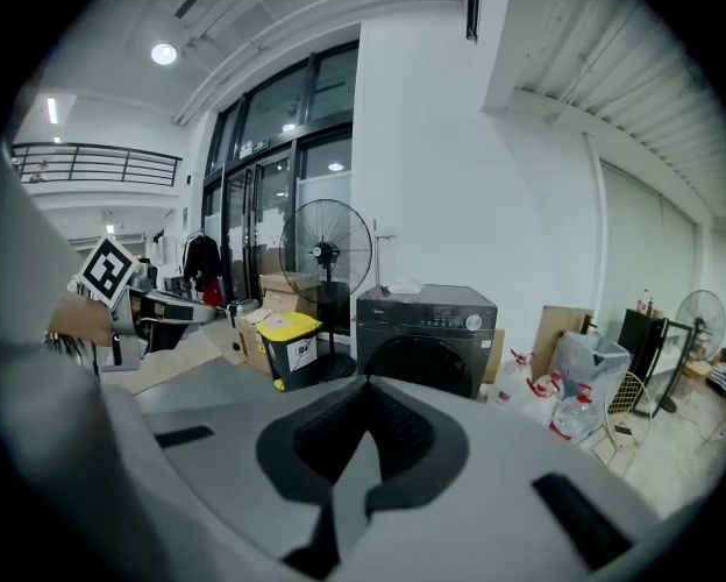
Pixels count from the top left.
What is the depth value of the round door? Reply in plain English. The picture puts the round door at a depth of 0.72 meters.
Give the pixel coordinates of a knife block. I can't tell, because I don't see any knife block.
